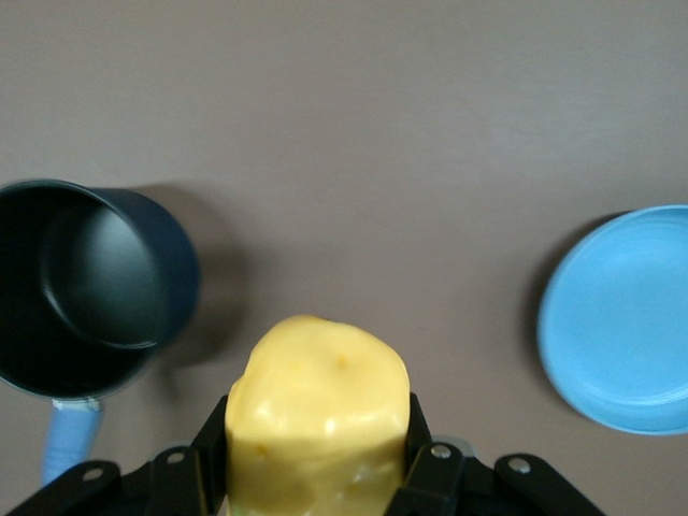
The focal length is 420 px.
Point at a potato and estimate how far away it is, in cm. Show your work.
Pixel: (318, 413)
Endpoints: (225, 416), (409, 416)
Size in the image = 409 - 225 = 184 px
Real size ≈ 5.7 cm
Distance = focal length · real size / size in the image = 420 · 5.7 / 184 = 13.0 cm
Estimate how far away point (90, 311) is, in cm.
39.6
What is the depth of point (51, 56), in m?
0.359
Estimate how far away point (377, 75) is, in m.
0.346
